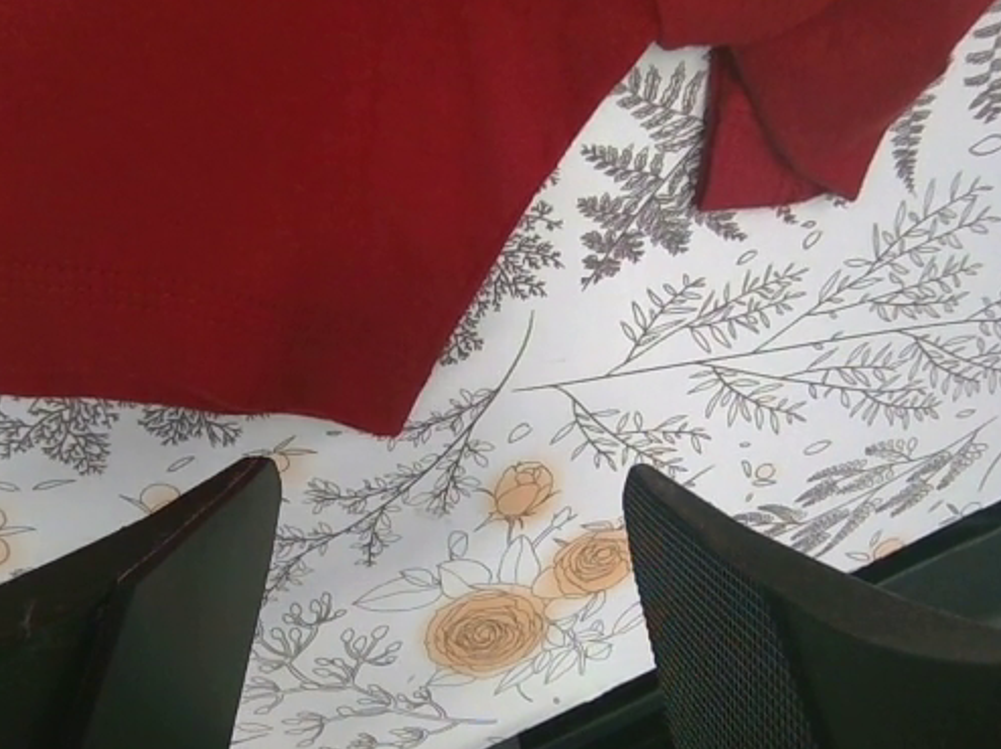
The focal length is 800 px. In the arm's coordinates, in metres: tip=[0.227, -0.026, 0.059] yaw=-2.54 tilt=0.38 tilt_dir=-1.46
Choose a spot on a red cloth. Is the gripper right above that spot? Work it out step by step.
Red cloth: pixel (181, 146)
Spot straight below the gripper: (411, 360)
Gap right in the image ≈ -0.044 m
Gap up in the image ≈ 0.052 m
Image right, in the arm's axes = (cos(yaw), sin(yaw)) = (cos(-2.54), sin(-2.54)) = (-0.824, -0.566)
Image up, in the arm's axes = (-sin(yaw), cos(yaw)) = (0.566, -0.824)
Move = gap right × image right + gap up × image up = -0.044 × (-0.824, -0.566) + 0.052 × (0.566, -0.824) = (0.066, -0.018) m
New position = tip + move = (0.227, -0.026) + (0.066, -0.018) = (0.293, -0.044) m
Distance to move = √(0.066² + (-0.018)²) = 0.068 m
Lined up (within 0.02 m)? 0.068 ≥ 0.02, so no
